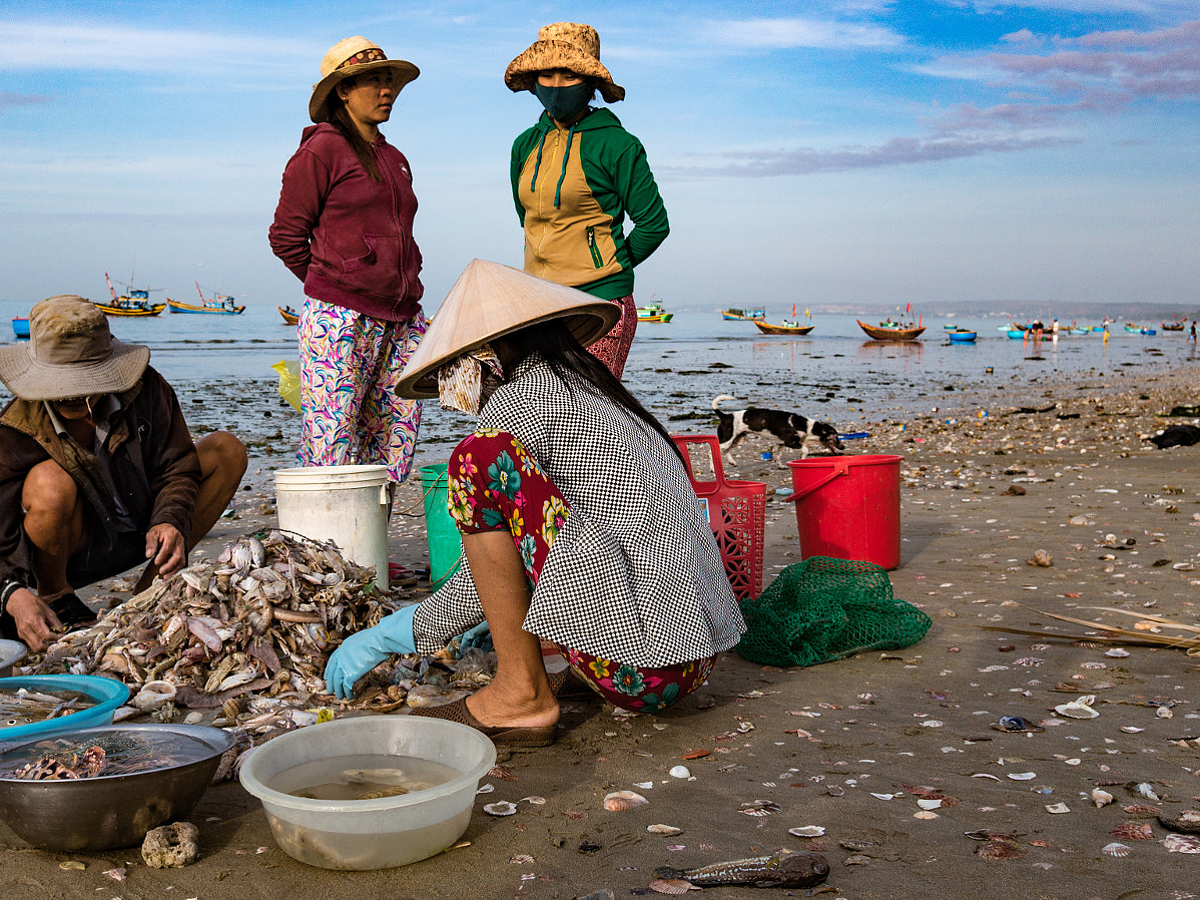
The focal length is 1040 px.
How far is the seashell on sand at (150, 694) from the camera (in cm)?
341.6
